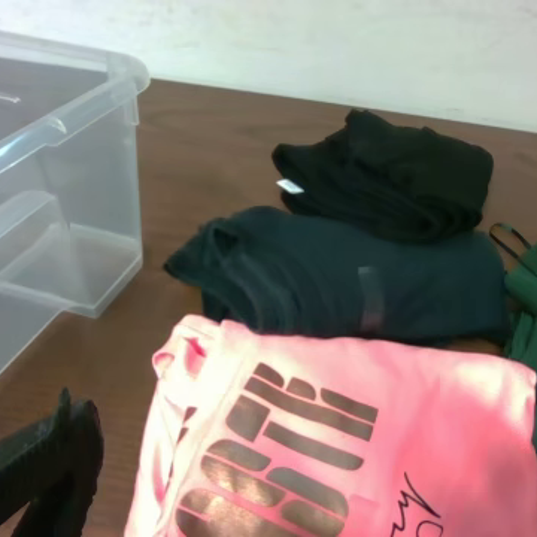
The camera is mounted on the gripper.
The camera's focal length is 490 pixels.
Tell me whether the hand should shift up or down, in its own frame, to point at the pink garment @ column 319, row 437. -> Move the gripper down.
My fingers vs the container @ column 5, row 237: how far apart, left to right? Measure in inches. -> About 6 inches to the left.
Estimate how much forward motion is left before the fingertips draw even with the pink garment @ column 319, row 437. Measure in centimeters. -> About 9 centimeters along the axis.
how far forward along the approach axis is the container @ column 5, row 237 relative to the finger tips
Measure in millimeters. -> 141 millimeters in the pointing direction.
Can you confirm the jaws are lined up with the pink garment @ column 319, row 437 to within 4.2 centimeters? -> no
